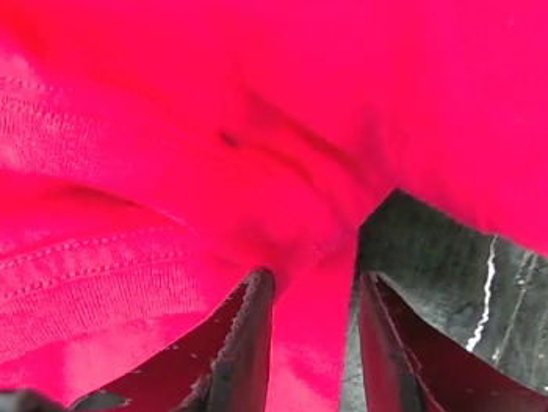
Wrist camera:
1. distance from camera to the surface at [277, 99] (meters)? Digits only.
0.129
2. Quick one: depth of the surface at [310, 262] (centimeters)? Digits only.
15.0
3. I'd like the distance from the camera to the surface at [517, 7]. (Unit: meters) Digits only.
0.106
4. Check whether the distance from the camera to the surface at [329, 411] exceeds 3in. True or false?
true
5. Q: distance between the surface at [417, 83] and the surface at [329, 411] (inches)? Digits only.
3.9
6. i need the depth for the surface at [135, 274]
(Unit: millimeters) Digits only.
151
